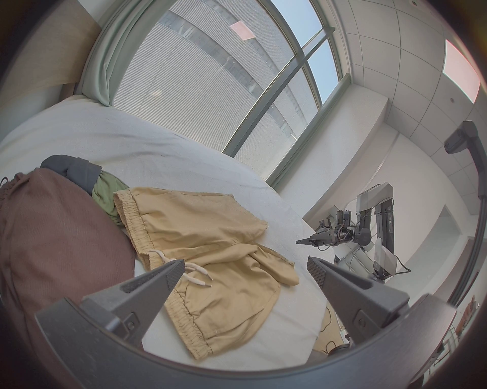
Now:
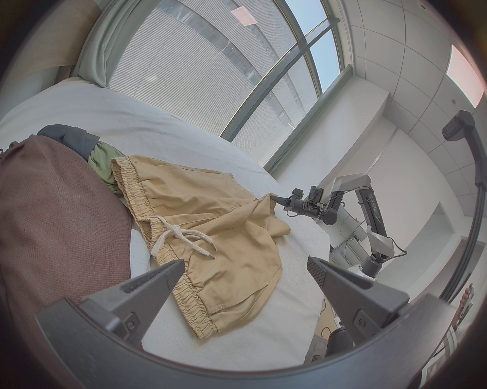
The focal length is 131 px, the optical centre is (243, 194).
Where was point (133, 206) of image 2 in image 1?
[134, 240]
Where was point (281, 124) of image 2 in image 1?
[283, 135]
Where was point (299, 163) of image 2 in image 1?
[302, 175]
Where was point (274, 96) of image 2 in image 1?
[276, 108]
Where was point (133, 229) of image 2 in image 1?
[136, 260]
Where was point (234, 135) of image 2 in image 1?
[237, 149]
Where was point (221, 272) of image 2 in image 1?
[216, 300]
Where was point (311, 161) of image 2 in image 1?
[314, 172]
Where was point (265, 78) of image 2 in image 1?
[266, 91]
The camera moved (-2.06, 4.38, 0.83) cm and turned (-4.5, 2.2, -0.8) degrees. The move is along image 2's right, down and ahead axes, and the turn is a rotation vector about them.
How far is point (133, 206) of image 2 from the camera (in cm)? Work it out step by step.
In image 1: (134, 240)
Lens distortion: too large to triangulate
Depth by eye ≈ 16.5 cm
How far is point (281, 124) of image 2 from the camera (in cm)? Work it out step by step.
In image 1: (283, 135)
Lens distortion: too large to triangulate
Depth by eye ≈ 179.6 cm
